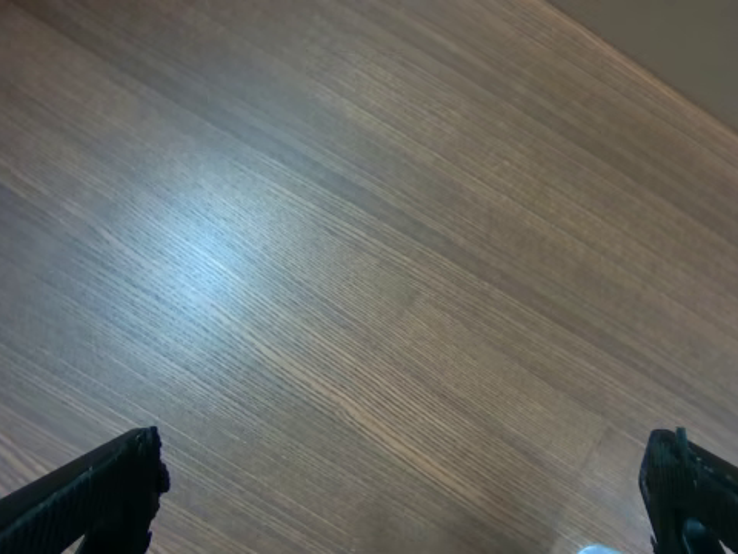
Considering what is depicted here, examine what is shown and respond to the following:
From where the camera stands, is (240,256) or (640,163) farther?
(640,163)

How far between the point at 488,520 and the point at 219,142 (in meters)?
0.324

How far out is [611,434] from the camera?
34.1 cm

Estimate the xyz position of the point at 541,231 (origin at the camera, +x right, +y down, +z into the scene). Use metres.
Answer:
(0.133, -0.035, 0.376)

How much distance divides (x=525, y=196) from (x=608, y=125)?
0.342 feet

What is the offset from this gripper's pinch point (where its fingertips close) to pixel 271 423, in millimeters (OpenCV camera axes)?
(-69, 61, 233)

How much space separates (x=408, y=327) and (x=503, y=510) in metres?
0.137

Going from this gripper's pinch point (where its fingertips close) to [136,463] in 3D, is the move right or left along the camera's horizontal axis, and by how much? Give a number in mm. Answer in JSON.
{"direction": "left", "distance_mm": 47}

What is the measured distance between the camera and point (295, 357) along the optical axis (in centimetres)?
34.0

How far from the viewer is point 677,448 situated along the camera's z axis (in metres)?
0.081

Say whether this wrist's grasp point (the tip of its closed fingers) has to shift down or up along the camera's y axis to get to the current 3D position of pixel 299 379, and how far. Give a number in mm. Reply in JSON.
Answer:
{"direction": "down", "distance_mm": 34}

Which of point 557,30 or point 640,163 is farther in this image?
point 557,30

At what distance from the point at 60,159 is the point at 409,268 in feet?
0.840

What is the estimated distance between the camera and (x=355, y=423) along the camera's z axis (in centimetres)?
33.1

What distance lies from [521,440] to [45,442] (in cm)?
30.3

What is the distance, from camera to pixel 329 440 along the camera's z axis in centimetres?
32.8

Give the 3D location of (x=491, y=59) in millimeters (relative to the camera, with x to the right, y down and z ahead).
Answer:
(103, -183, 413)

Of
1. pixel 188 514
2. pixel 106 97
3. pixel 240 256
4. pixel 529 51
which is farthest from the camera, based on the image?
pixel 529 51

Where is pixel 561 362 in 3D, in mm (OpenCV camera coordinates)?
(140, 62, 351)

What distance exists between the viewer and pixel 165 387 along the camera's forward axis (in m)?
0.330

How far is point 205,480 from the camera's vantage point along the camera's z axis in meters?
0.317

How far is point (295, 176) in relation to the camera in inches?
14.68

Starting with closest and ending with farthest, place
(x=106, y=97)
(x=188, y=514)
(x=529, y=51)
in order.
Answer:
1. (x=188, y=514)
2. (x=106, y=97)
3. (x=529, y=51)

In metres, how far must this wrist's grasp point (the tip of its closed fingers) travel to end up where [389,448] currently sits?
0.247

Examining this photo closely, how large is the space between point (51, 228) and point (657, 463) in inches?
14.96

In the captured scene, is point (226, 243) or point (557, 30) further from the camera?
point (557, 30)

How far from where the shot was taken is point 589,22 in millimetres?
426
